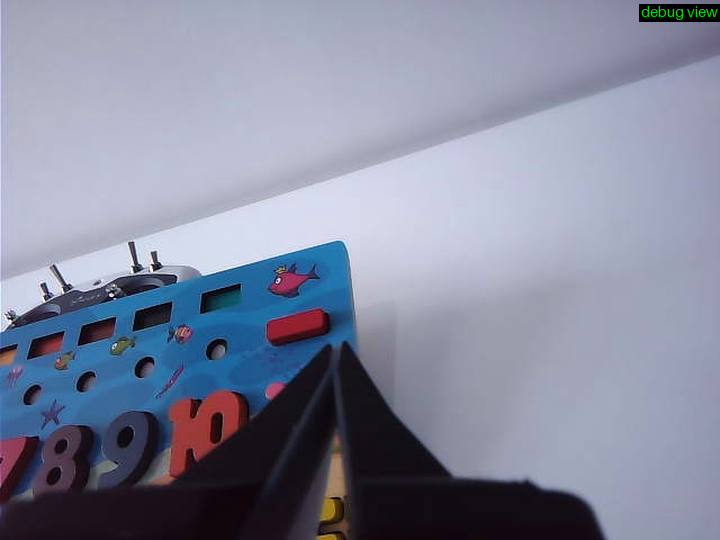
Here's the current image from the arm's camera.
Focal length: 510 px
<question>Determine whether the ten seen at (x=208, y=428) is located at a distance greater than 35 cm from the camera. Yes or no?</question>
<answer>No.</answer>
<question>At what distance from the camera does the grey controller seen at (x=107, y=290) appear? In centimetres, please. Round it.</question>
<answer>34</answer>
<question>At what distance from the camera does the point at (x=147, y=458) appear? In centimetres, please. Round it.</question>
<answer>25</answer>
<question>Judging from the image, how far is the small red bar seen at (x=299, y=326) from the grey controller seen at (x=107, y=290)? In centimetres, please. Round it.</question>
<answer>16</answer>
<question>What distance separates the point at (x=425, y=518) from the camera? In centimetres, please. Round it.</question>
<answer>6</answer>
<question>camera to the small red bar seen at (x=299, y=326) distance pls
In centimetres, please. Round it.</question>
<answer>26</answer>
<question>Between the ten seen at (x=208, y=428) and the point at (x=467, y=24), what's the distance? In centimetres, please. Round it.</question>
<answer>42</answer>
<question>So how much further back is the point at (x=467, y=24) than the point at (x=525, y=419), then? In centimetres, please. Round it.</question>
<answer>23</answer>
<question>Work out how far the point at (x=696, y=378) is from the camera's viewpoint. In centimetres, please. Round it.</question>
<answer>24</answer>
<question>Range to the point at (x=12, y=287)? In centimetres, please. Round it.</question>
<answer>63</answer>
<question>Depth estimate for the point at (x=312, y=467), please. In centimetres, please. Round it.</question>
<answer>11</answer>
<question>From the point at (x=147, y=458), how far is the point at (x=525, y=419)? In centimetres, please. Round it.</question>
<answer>19</answer>
